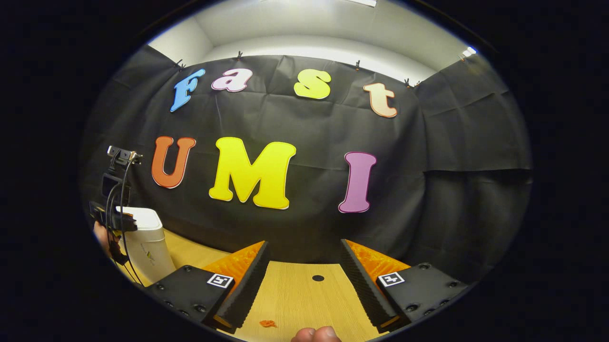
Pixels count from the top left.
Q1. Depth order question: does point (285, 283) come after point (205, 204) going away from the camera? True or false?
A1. false

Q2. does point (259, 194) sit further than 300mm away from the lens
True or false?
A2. true

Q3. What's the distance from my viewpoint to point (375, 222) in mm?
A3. 634

